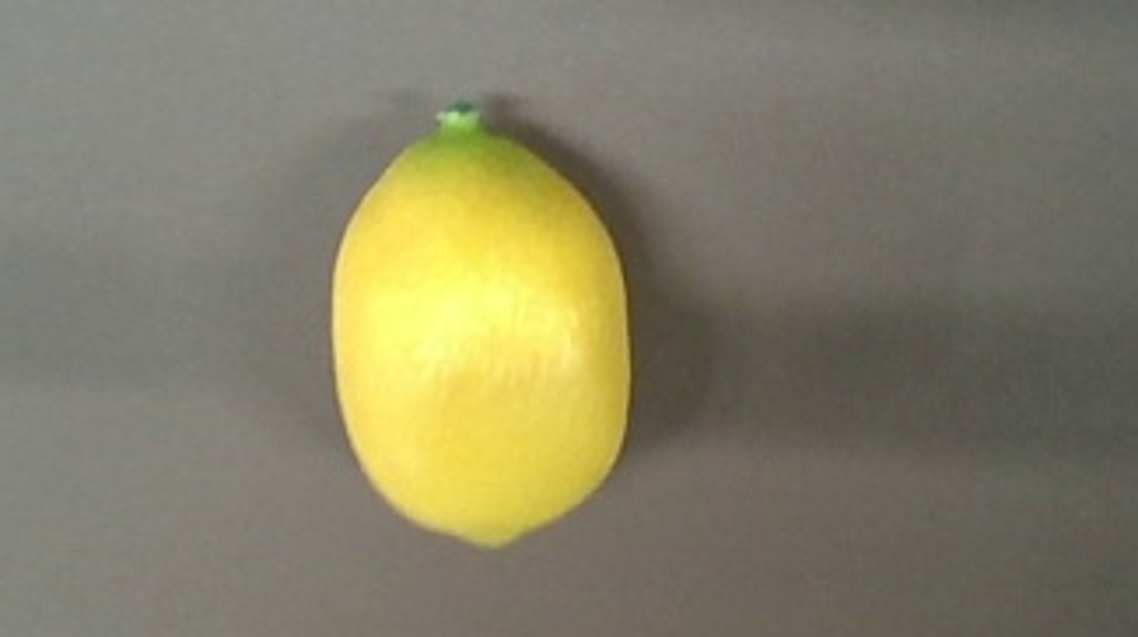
How wide does the lemon measure? It measures about 0.058 m.
I'm curious how long the lemon is. Best guess, 0.089 m.
What's the depth of the lemon in this frame? 0.260 m.
